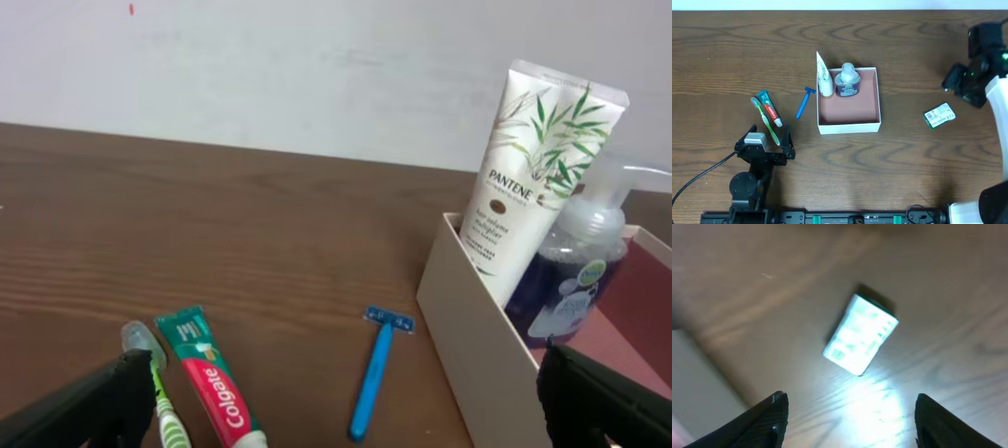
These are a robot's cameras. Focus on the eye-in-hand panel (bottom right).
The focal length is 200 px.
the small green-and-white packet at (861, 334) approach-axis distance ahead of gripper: 150 millimeters.
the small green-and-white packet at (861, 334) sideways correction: Right by 14 millimeters.
